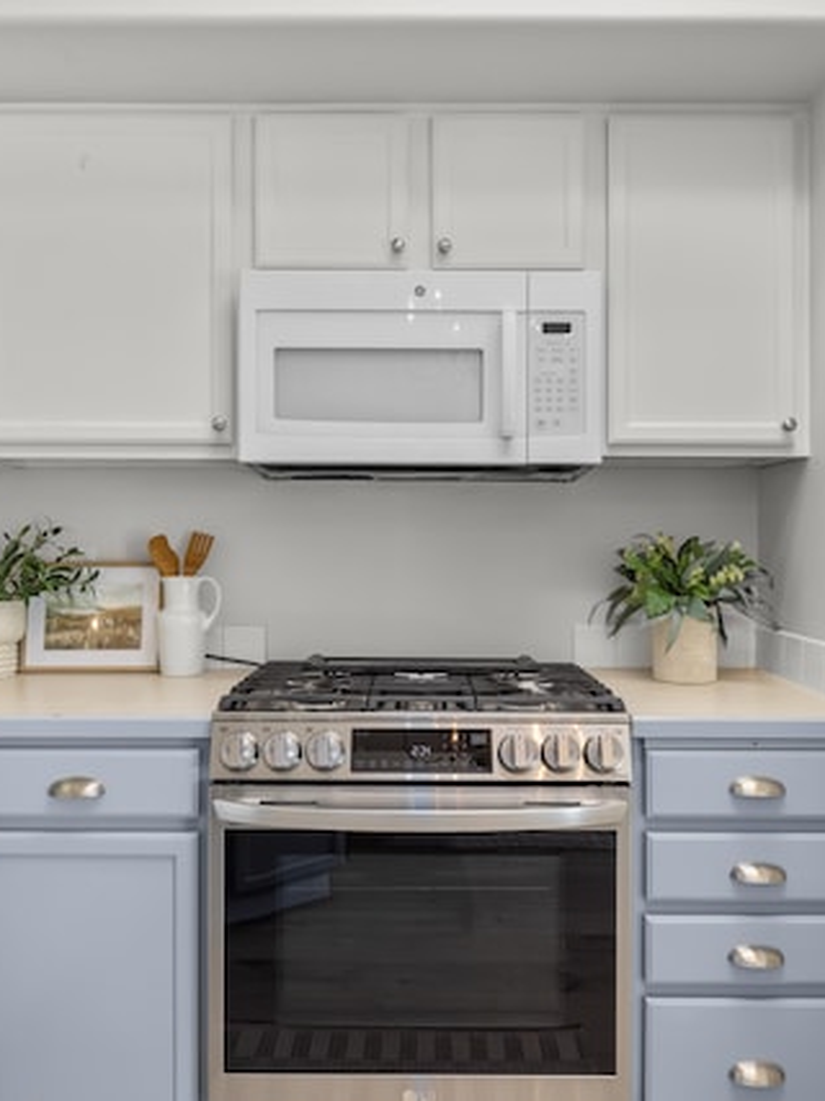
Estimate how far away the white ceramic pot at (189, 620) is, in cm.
227.1
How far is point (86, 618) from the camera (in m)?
2.35
